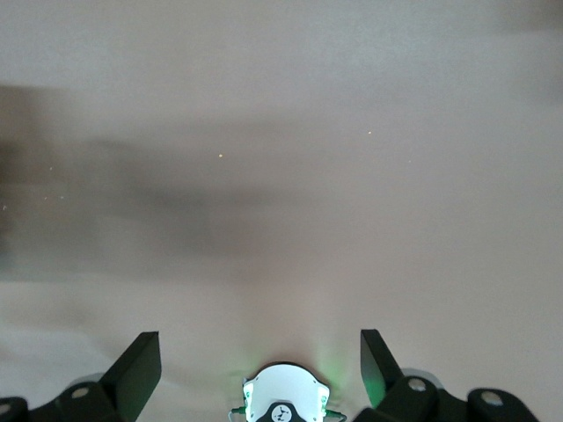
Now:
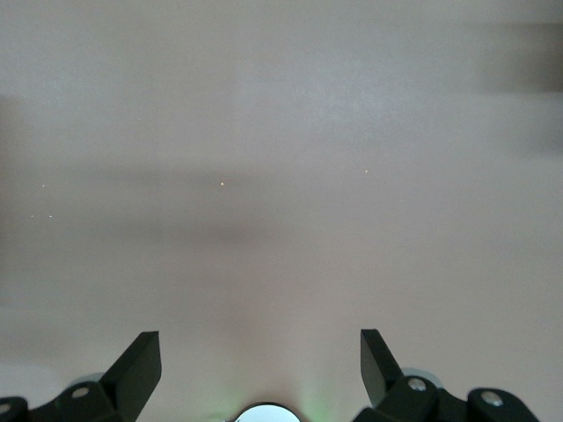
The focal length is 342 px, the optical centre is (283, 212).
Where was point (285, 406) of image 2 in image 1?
[301, 365]
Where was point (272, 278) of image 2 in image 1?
[279, 246]
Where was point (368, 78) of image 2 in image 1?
[367, 29]
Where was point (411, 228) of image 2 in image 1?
[420, 189]
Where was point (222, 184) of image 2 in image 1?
[221, 155]
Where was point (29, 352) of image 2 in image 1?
[65, 321]
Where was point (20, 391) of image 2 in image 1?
[63, 353]
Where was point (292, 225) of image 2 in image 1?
[295, 193]
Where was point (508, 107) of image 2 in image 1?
[532, 48]
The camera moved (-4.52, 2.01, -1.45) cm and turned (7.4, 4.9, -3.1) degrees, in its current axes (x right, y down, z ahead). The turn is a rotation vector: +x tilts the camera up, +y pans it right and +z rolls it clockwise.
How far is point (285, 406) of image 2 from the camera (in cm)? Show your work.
In image 1: (301, 365)
Lens distortion: small
With the camera's turn undone = (301, 365) rotated by (-7.4, -4.9, 3.1) degrees = (262, 422)
Shift in x = 262 - 285 = -23 px
Pixels from centre = 262 - 283 = -21 px
Depth = (focal length × move right - pixels from centre × move ahead) / shift = (342 × (-4.52) - (-21) × (-1.45)) / (-23) = (-1545.84 - 30.45) / (-23) = -1576.29 / (-23) = 68.5 cm
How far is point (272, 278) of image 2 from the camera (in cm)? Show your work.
In image 1: (279, 246)
Lens distortion: small
With the camera's turn undone = (279, 246) rotated by (-7.4, -4.9, 3.1) degrees = (246, 291)
Shift in x = 246 - 272 = -26 px
Pixels from centre = 246 - 283 = -37 px
Depth = (focal length × move right - pixels from centre × move ahead) / shift = (342 × (-4.52) - (-37) × (-1.45)) / (-26) = (-1545.84 - 53.65) / (-26) = -1599.49 / (-26) = 61.5 cm
